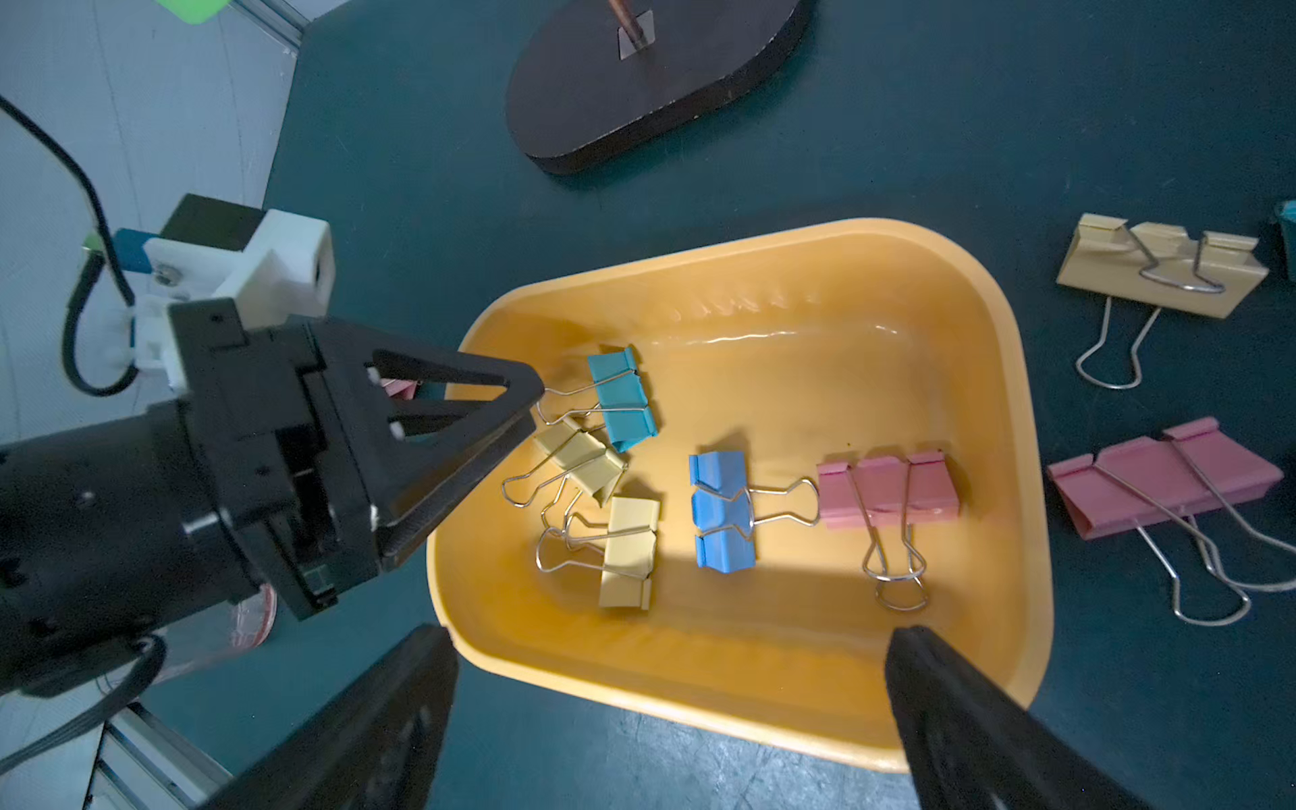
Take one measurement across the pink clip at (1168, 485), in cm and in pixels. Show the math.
True span ≈ 2.5 cm
Edges: (1157, 440), (1175, 513)
Apparent span = √((1175 − 1157)² + (513 − 440)²) = 75 px
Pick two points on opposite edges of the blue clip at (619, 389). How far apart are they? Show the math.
True span ≈ 5.2 cm
Edges: (609, 353), (636, 444)
Apparent span = √((636 − 609)² + (444 − 353)²) = 95 px
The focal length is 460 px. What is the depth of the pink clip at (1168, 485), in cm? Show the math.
Distance from the camera = focal length × true span / apparent span = 460 × 2.5 / 75 = 15.3 cm
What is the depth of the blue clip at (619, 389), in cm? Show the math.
Distance from the camera = focal length × true span / apparent span = 460 × 5.2 / 95 = 25.2 cm
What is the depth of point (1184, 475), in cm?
15.7
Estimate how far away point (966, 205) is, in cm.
21.7
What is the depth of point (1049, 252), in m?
0.20
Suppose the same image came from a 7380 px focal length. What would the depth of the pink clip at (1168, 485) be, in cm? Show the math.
Distance from the camera = focal length × true span / apparent span = 7380 × 2.5 / 75 = 246.0 cm
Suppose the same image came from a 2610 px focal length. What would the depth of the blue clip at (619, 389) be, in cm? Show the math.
Distance from the camera = focal length × true span / apparent span = 2610 × 5.2 / 95 = 142.9 cm
